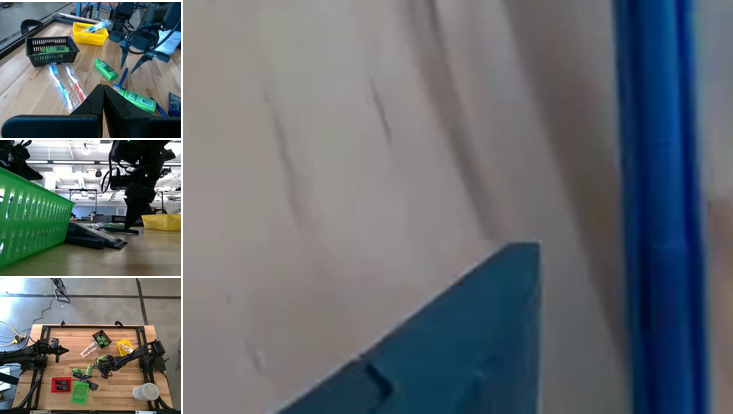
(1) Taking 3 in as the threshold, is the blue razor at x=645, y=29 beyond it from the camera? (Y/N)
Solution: Y
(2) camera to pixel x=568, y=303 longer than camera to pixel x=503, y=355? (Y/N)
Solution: Y
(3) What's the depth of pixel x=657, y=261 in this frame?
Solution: Roughly 4.5 in from the viewpoint.
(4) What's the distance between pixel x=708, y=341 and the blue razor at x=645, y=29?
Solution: Around 1.7 in, point to point.
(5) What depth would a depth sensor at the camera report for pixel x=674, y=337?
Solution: I'd say 4.5 in.
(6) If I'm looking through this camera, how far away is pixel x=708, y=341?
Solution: Its depth is about 4.8 in.
